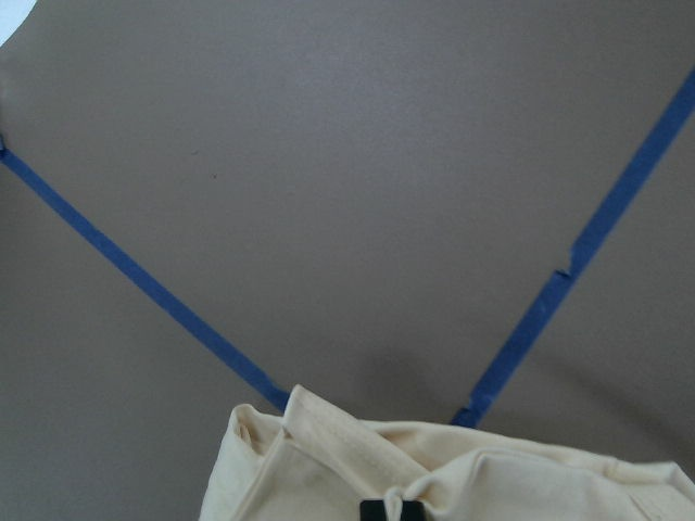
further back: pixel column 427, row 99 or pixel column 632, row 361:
pixel column 427, row 99
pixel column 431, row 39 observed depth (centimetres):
26.0
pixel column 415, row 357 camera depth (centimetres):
23.5
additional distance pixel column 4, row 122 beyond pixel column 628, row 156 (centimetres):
13.5
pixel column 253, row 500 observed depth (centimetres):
21.7
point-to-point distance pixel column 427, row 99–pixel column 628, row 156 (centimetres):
9.7
